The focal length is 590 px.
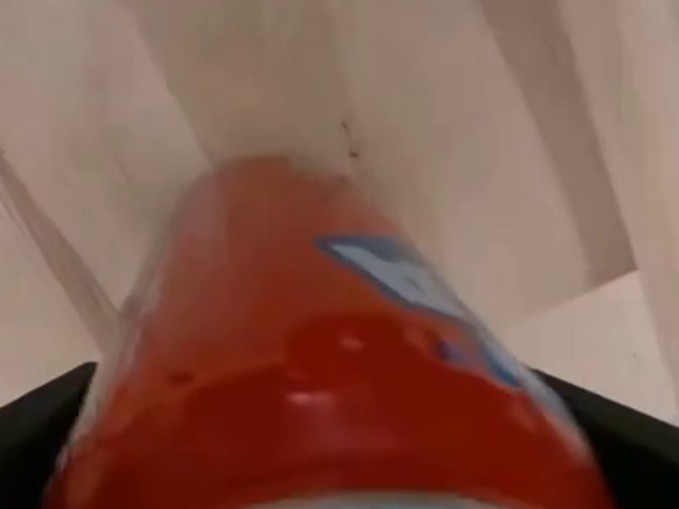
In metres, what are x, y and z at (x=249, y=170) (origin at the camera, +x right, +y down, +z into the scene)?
(-0.023, -0.021, 0.146)

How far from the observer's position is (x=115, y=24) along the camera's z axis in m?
0.136

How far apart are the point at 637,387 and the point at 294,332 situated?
6.32 inches

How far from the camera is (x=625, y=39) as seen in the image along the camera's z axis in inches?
6.17

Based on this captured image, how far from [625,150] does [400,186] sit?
5.8 cm

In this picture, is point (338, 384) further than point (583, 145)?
No

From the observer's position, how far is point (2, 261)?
14.8 cm

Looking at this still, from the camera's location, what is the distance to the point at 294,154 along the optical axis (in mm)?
152

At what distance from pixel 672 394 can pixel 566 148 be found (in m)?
0.087

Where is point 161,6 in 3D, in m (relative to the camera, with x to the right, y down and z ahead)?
(-0.042, -0.058, 0.136)

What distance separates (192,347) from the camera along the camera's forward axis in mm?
65

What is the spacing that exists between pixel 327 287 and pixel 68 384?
0.047 m

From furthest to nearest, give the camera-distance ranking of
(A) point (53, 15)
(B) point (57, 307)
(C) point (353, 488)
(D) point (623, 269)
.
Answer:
(D) point (623, 269)
(B) point (57, 307)
(A) point (53, 15)
(C) point (353, 488)

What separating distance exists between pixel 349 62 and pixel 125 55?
0.178 ft

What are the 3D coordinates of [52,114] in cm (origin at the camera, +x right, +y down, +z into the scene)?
(-7.1, -3.5, 13.9)

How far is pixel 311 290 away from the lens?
7.3 centimetres

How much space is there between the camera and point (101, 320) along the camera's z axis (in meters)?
0.157

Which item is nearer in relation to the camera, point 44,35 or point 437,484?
point 437,484

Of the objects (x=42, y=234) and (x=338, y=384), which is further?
(x=42, y=234)

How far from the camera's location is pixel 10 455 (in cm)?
6.5

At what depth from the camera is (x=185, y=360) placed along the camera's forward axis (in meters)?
0.063

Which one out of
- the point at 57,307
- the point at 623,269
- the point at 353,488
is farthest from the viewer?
the point at 623,269

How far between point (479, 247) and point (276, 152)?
61mm
